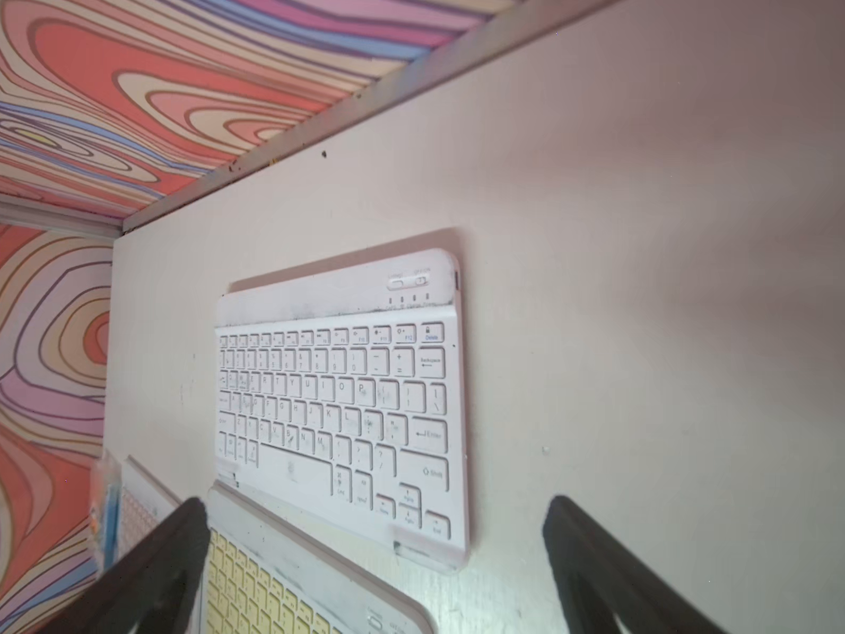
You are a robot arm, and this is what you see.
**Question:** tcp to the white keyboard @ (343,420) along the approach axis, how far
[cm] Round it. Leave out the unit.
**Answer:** 11

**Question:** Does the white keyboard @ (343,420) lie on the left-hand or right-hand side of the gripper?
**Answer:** left

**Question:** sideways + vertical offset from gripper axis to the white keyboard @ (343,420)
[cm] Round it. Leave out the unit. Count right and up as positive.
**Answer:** (-2, -6)

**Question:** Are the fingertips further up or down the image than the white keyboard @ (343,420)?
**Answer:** down

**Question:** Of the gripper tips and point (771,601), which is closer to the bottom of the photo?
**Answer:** point (771,601)

